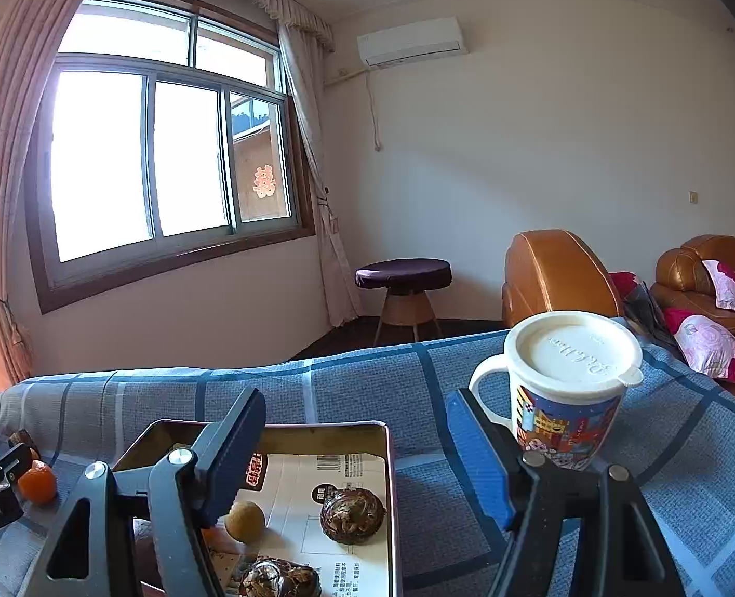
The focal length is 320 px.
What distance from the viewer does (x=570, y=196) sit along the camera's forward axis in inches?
72.06

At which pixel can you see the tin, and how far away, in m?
(390,476), 0.159 m

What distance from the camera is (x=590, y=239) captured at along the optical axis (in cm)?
185.6

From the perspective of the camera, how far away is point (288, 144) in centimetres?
201.9

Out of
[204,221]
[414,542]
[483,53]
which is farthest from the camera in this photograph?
[483,53]

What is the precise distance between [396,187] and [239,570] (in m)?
2.404

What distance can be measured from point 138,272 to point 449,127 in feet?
6.982

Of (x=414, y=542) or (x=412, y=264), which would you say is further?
(x=412, y=264)

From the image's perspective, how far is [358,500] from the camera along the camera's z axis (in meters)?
0.167

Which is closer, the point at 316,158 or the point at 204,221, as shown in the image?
the point at 204,221

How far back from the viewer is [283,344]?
194.8 centimetres

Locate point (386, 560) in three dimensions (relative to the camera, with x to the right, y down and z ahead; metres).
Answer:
(0.013, 0.151, 0.139)

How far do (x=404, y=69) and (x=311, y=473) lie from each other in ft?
8.554

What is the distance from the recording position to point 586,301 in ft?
2.724

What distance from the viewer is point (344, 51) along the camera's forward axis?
2070 millimetres

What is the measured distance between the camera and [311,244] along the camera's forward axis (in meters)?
2.241

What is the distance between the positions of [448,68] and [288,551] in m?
2.622

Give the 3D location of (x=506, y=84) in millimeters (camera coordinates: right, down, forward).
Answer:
(1009, -1540, 1756)
